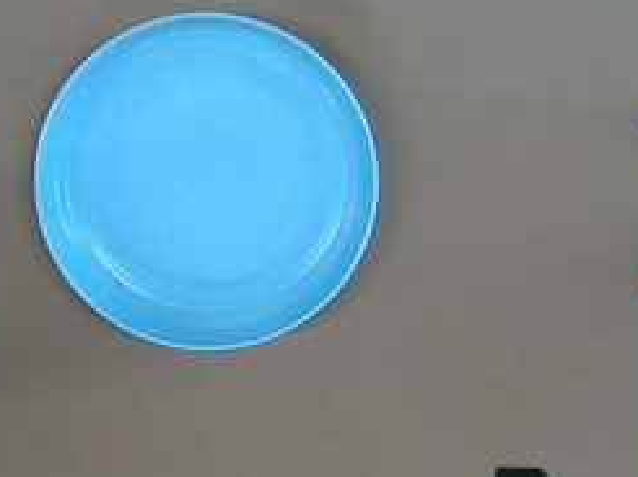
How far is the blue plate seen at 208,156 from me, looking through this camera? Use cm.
59.6 centimeters.
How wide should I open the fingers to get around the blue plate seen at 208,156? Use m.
It's about 0.198 meters across.
